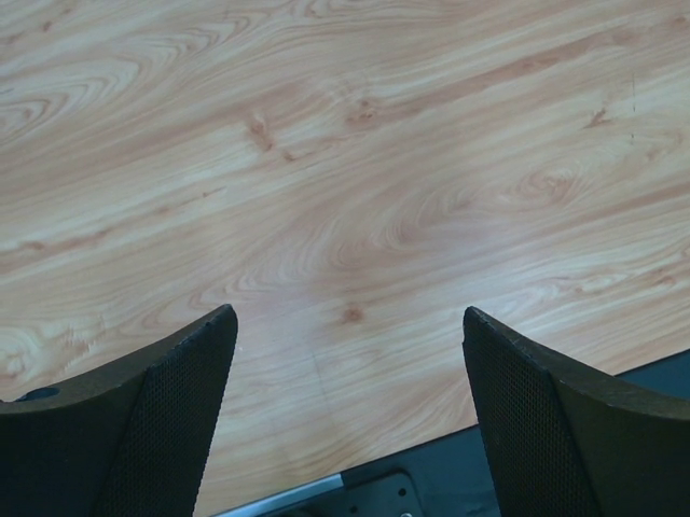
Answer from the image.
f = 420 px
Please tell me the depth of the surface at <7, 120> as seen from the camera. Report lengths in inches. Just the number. 14.0
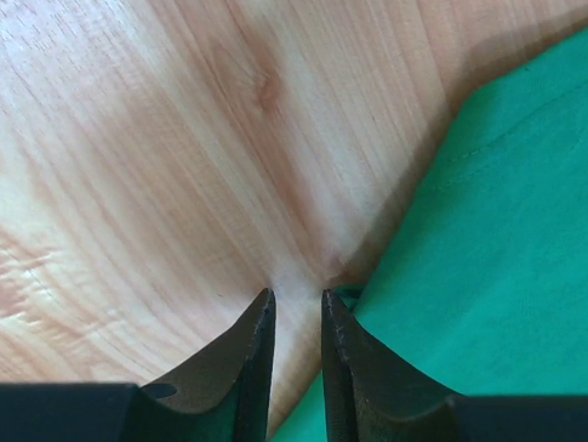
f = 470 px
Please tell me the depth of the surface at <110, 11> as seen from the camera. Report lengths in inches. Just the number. 4.1
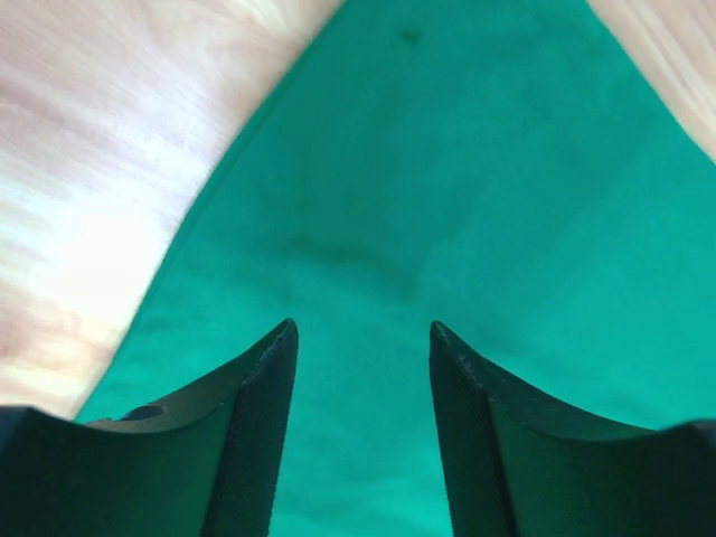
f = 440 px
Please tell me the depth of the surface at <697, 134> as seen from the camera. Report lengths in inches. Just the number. 6.2
